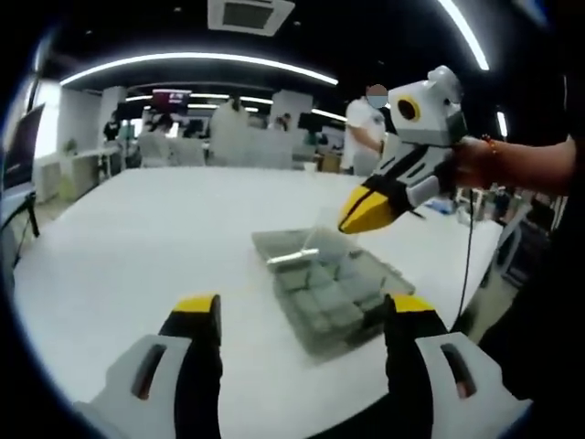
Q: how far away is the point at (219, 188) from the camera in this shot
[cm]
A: ~65.9 cm
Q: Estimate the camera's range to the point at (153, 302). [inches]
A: ~7.1 in
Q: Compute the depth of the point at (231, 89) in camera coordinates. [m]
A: ~3.730 m
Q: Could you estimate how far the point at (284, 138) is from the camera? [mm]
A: ~1291 mm
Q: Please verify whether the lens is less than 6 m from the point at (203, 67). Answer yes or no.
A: Yes
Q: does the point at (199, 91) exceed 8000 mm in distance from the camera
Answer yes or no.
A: No
